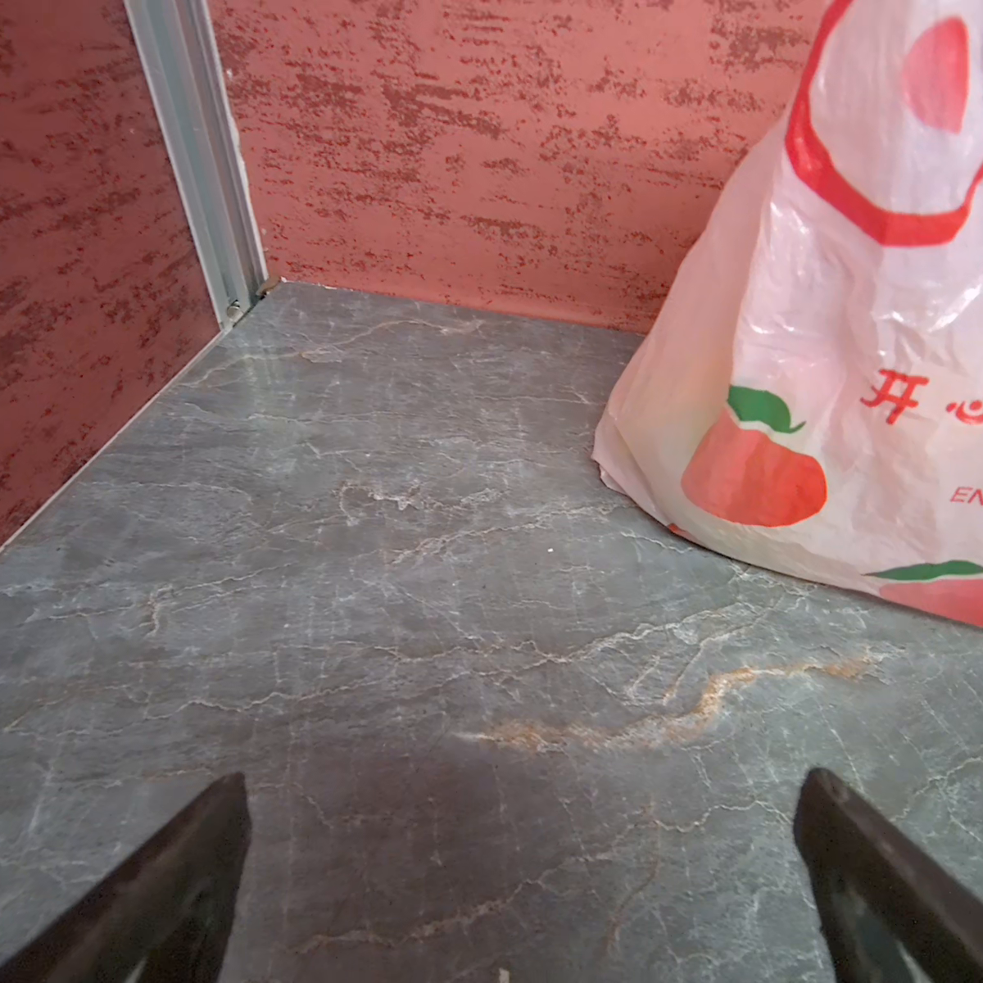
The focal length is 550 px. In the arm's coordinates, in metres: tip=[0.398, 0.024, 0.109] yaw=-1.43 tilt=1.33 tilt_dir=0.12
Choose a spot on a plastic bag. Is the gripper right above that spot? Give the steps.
Plastic bag: at (962, 397)
Spot straight below the gripper: (493, 948)
Error right in the image ≈ 0.113 m
Error up in the image ≈ 0.085 m
Image right, in the arm's axes = (cos(yaw), sin(yaw)) = (cos(-1.43), sin(-1.43)) = (0.140, -0.990)
Image up, in the arm's axes = (-sin(yaw), cos(yaw)) = (0.990, 0.140)
Move = error right * image right + error up * image up = 0.113 * (0.140, -0.990) + 0.085 * (0.990, 0.140) = (0.100, -0.100) m
New position = tip + move = (0.398, 0.024) + (0.100, -0.100) = (0.498, -0.076) m
Distance to move = sqrt(0.100^2 + (-0.100)^2) = 0.141 m
Lined up (within 0.02 m)? 0.141 >= 0.02, so no
